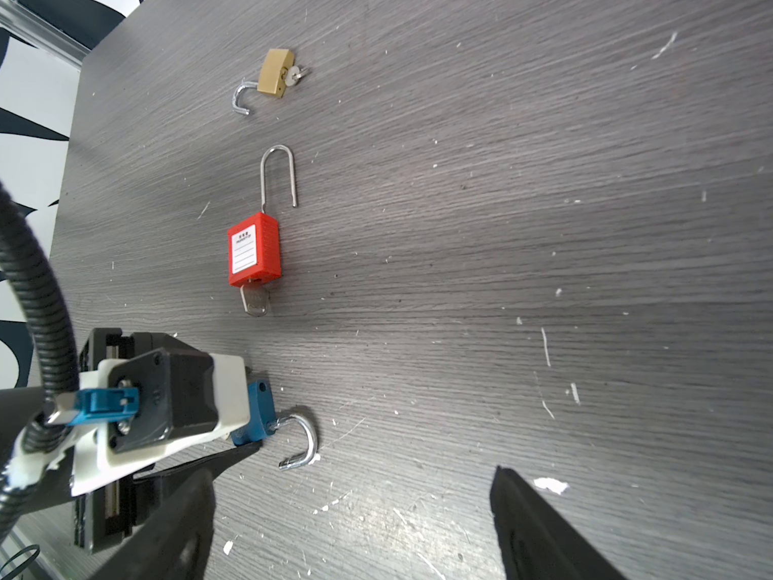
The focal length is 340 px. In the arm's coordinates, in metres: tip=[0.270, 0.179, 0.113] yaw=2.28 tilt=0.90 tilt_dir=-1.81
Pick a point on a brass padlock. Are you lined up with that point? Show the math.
Brass padlock: pixel (274, 73)
Spot straight below the gripper: (467, 434)
Gap right in the picture ≈ -0.137 m
Gap up in the picture ≈ 0.263 m
Picture right, in the arm's axes = (cos(yaw), sin(yaw)) = (cos(2.28), sin(2.28)) = (-0.651, 0.759)
Picture up, in the arm's axes = (-sin(yaw), cos(yaw)) = (-0.759, -0.651)
Move = gap right × picture right + gap up × picture up = -0.137 × (-0.651, 0.759) + 0.263 × (-0.759, -0.651) = (-0.110, -0.275) m
New position = tip + move = (0.270, 0.179) + (-0.110, -0.275) = (0.160, -0.096) m
Distance to move = √((-0.110)² + (-0.275)²) = 0.296 m
Lined up (within 0.02 m)? 0.296 ≥ 0.02, so no
